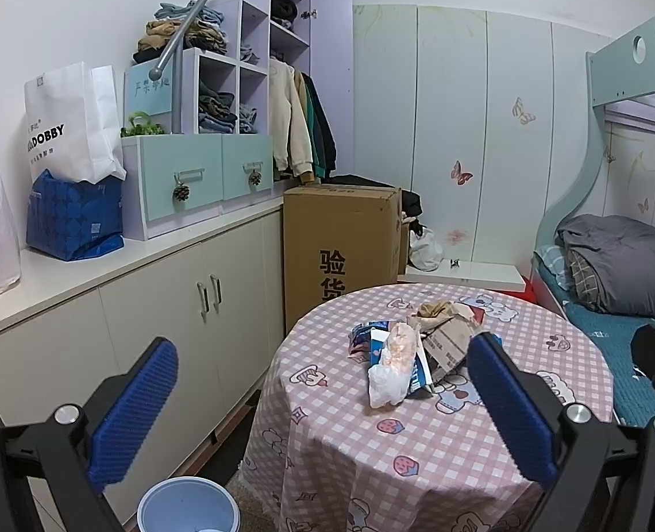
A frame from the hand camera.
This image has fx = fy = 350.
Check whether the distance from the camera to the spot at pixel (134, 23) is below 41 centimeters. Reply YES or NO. NO
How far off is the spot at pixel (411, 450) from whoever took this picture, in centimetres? 31.7
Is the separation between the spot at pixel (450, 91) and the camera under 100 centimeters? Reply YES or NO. NO
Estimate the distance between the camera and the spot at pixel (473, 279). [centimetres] 163.7
